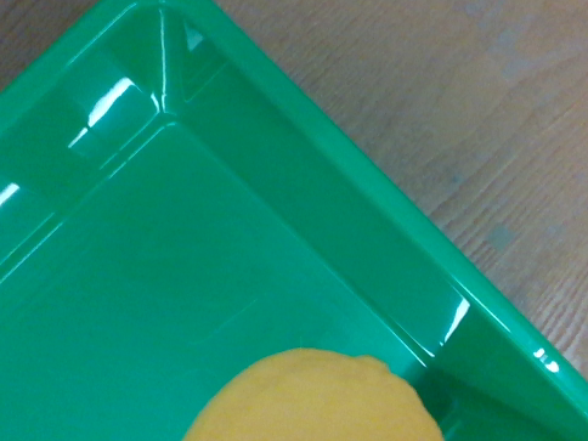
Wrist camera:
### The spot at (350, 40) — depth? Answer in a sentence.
It's roughly 41.5 centimetres from the lens.

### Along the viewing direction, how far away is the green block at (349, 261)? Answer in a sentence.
I don't see any green block in this image.

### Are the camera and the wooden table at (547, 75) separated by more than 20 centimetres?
Yes

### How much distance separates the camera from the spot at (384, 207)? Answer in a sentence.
The spot at (384, 207) sits about 28.6 centimetres away.

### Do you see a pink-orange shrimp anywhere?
No

